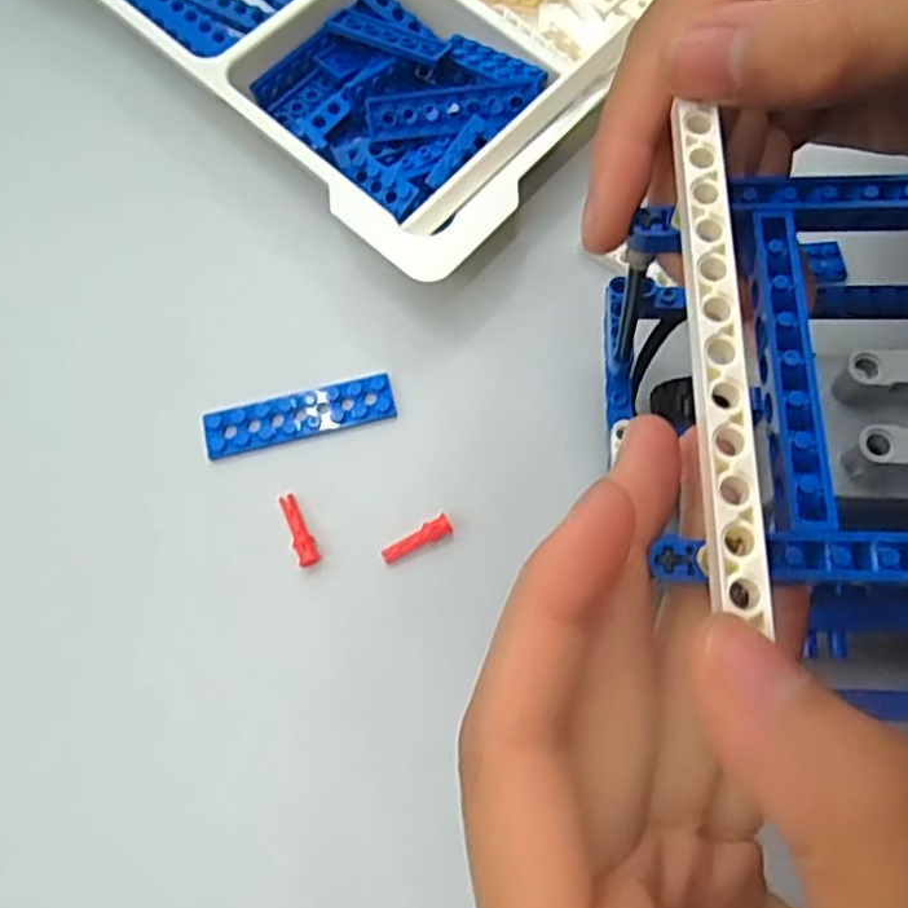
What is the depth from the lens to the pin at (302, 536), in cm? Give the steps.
Opposite edges: (285, 493), (312, 568)
Physical span across the line of sight ≈ 2.6 cm
Span in pixels = √((312 - 285)² + (568 - 493)²) = 80 px
Focal length ≈ 820 px
Distance = focal length × physical span / span in pixels = 820 × 2.6 / 80 = 26.6 cm
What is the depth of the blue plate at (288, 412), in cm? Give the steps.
Opposite edges: (204, 440), (394, 396)
Physical span across the line of sight ≈ 6.7 cm
Span in pixels = √((394 - 204)² + (440 - 396)²) = 195 px
Distance = focal length × physical span / span in pixels = 820 × 6.7 / 195 = 28.2 cm
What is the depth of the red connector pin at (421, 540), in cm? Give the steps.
Opposite edges: (382, 559), (451, 521)
Physical span across the line of sight ≈ 2.6 cm
Span in pixels = √((451 - 382)² + (559 - 521)²) = 79 px
Distance = focal length × physical span / span in pixels = 820 × 2.6 / 79 = 27.0 cm
